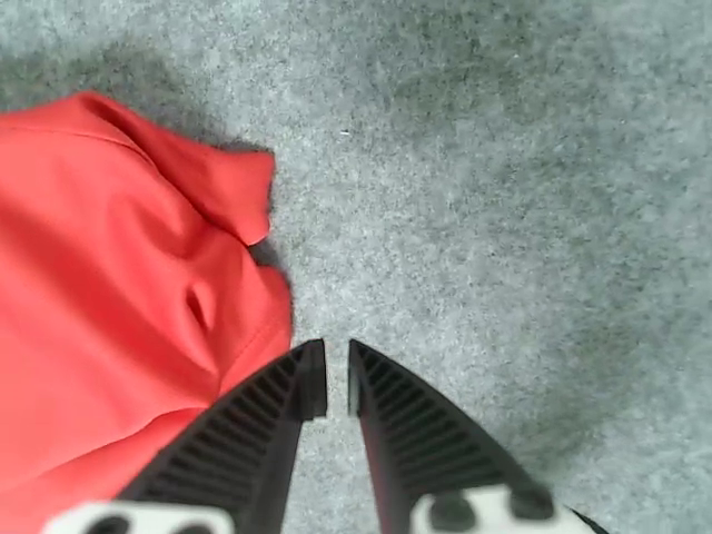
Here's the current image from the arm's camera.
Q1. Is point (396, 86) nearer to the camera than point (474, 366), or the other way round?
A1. point (396, 86)

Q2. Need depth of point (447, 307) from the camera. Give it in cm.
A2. 22.9

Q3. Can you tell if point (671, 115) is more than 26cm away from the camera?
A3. No.

